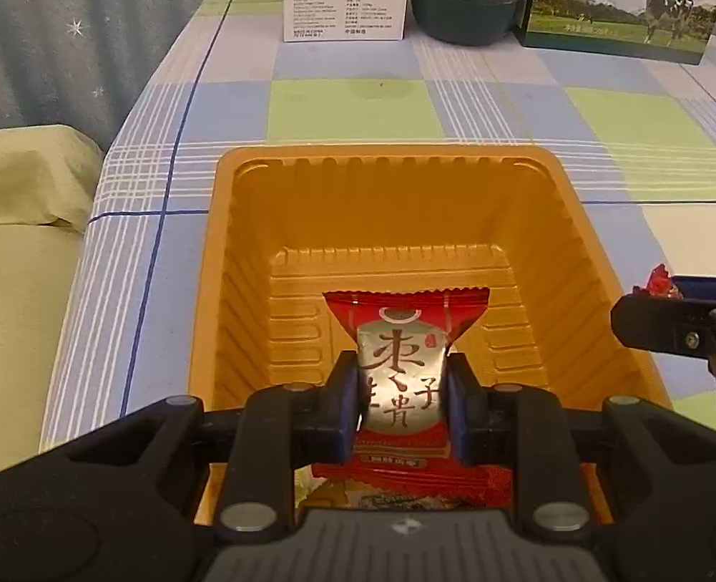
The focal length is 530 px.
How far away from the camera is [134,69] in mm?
783

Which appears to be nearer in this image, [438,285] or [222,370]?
[222,370]

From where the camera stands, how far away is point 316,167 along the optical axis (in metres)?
0.315

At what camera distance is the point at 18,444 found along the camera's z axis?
1.893ft

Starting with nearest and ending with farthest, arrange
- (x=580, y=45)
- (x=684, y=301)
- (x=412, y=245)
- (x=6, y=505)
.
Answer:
(x=6, y=505) → (x=684, y=301) → (x=412, y=245) → (x=580, y=45)

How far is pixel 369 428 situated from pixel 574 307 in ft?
0.611

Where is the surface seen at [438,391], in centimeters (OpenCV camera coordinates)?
(2.1, 2.7, 13.9)

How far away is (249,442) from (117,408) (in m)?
0.233

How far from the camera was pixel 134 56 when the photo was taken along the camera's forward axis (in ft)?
2.510

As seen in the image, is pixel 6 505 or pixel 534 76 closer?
pixel 6 505

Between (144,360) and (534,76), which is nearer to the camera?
(144,360)

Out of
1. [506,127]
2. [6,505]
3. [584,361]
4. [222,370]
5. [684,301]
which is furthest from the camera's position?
[506,127]

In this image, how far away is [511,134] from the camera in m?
0.439

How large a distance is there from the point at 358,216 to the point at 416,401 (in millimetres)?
216

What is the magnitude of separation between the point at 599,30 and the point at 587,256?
419mm

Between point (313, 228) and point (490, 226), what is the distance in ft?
0.389

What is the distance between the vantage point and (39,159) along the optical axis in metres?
0.715

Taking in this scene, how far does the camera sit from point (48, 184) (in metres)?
0.742

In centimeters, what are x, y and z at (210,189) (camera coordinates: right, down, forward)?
(-11.1, -7.4, 38.4)

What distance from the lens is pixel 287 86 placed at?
0.474 m

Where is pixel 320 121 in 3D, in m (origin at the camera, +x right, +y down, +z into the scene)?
(-0.033, -0.144, 0.441)

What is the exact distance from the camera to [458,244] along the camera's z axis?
359mm

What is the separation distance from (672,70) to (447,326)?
0.614 meters
